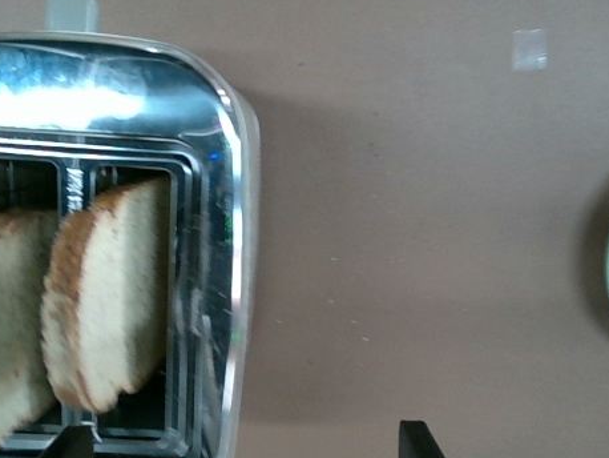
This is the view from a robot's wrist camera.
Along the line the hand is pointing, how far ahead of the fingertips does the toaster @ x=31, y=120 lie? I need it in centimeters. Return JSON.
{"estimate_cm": 7.0}
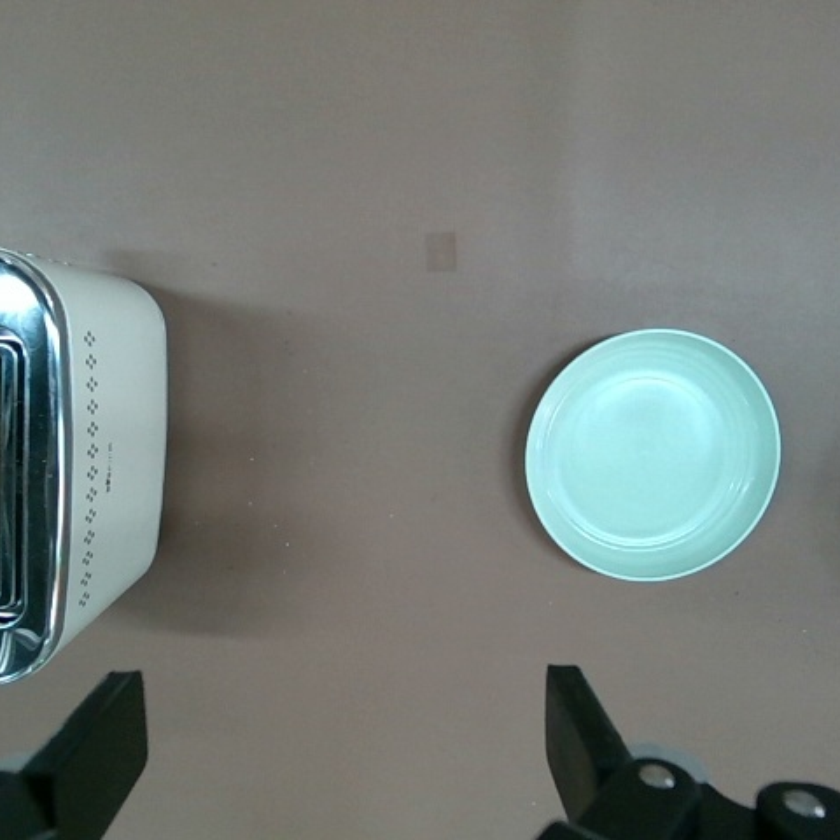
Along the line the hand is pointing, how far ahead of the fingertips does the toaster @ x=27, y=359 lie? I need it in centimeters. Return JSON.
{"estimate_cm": 20.0}
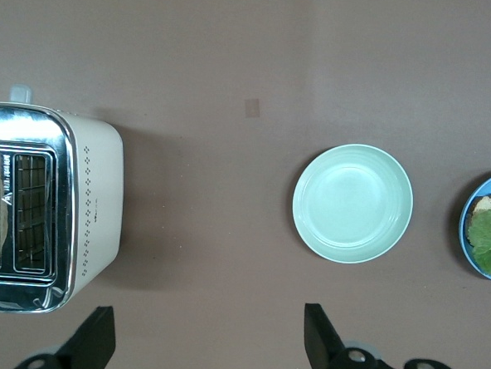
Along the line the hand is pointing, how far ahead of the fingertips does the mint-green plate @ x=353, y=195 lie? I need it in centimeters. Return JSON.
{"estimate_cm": 38.1}
